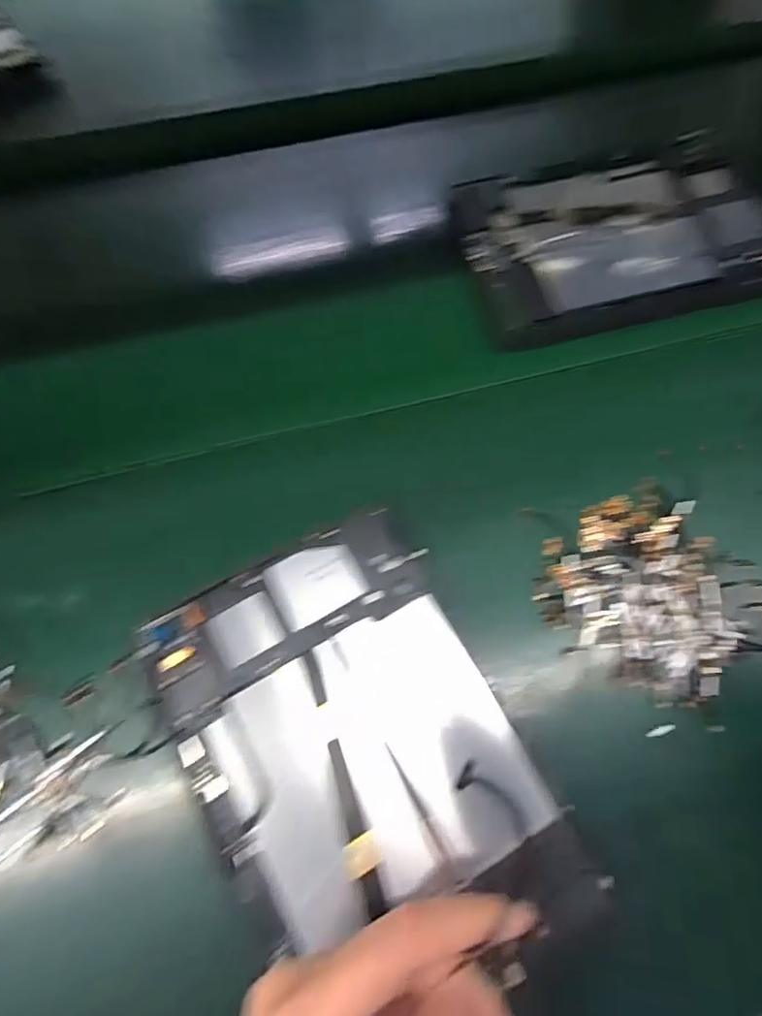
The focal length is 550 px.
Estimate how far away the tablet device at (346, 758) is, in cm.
28.7
